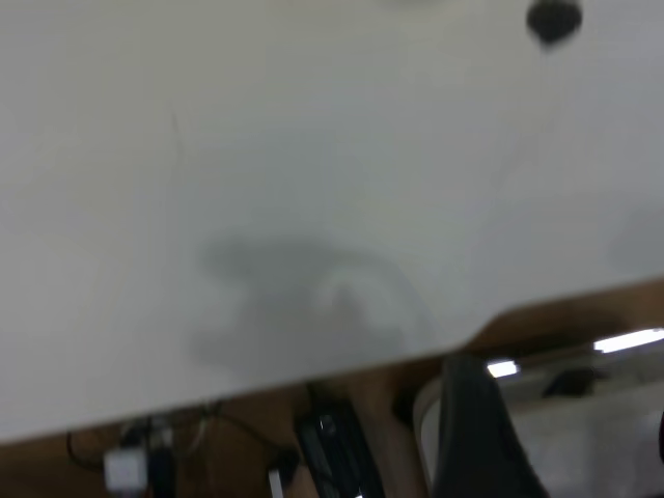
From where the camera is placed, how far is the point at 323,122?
518 millimetres

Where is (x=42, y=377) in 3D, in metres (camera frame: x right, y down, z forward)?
(-0.235, 0.096, 0.509)

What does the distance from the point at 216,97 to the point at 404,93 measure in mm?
152

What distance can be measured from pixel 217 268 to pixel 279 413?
80.4 cm

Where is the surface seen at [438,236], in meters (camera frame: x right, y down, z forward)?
(0.082, -0.017, 0.521)

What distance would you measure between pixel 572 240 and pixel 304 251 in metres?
0.220

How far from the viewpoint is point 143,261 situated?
512 mm

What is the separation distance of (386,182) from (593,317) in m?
1.005

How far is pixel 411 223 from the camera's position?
52.1 cm

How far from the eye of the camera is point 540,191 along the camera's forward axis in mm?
525

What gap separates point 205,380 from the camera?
0.514m

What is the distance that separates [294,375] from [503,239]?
0.205m

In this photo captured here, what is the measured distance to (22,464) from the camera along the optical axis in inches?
47.07

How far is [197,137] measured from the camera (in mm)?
514

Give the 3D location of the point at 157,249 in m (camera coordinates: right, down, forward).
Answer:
(-0.146, -0.006, 0.513)

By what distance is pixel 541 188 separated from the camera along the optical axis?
525 millimetres

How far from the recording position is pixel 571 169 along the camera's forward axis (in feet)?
1.724

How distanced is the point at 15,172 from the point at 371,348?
31.7 centimetres
